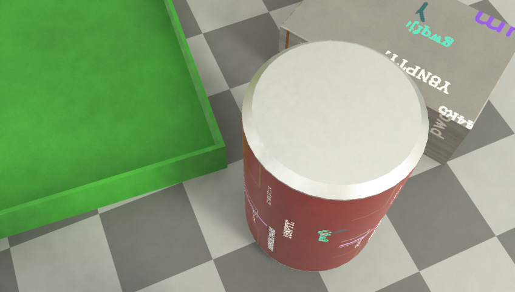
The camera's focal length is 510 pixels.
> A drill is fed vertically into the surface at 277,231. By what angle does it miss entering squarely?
90°.
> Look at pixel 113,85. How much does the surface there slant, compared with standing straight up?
90°.
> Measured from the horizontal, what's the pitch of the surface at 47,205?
90°.
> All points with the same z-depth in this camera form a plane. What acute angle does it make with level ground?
28°.
